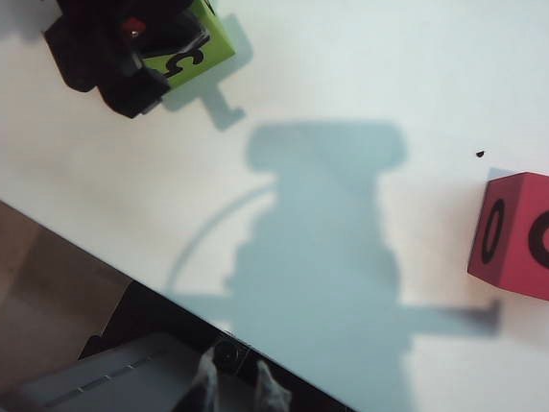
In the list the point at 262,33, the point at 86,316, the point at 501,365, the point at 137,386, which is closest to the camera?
the point at 501,365

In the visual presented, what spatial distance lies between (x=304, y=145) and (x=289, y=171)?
1.7 centimetres

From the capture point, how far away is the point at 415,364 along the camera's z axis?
23.4 cm

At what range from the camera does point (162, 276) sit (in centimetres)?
26.0

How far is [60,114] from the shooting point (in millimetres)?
274

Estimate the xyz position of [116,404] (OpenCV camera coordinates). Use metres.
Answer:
(-0.192, 0.241, 0.532)

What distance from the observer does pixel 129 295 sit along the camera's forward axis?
2.856 feet

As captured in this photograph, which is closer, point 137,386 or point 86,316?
point 137,386

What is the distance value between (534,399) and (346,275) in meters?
0.112

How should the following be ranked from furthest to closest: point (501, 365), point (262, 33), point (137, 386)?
point (137, 386) → point (262, 33) → point (501, 365)

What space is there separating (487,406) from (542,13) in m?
0.207

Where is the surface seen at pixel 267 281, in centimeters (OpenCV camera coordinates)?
(-0.4, 4.3, 24.9)

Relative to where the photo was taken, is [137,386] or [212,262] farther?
[137,386]

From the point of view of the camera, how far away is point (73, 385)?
54.4 centimetres

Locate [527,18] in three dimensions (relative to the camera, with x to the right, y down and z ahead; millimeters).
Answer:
(132, -98, 229)

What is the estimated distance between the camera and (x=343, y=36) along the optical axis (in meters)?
0.245

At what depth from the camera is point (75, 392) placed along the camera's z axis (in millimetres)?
525

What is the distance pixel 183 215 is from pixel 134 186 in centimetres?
3.6

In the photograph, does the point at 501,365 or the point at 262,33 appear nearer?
the point at 501,365

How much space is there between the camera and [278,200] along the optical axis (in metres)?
0.249

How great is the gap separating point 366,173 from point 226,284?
0.102 meters

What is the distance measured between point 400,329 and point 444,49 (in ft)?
0.501

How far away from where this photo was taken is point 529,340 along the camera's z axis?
225mm
